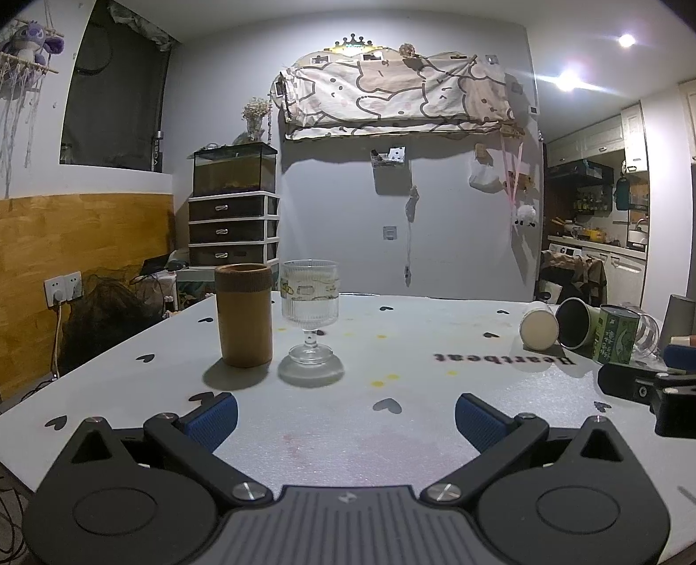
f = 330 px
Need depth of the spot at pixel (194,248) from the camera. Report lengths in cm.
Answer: The distance from the camera to the spot at pixel (194,248) is 118.9cm.
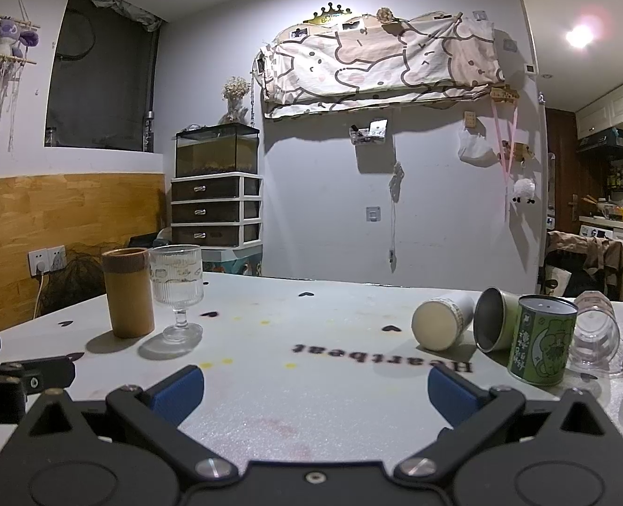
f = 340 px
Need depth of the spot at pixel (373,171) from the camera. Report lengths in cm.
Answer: The distance from the camera to the spot at pixel (373,171) is 126.5cm.
